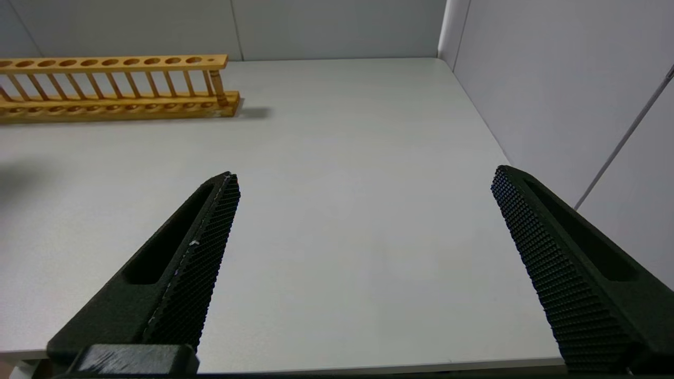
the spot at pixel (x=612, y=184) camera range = 31.5cm.
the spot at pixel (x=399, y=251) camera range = 34.1cm.
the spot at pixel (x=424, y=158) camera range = 47.4cm.
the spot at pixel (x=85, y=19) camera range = 65.4cm.
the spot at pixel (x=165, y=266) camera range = 8.1cm.
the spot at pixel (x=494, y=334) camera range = 27.4cm.
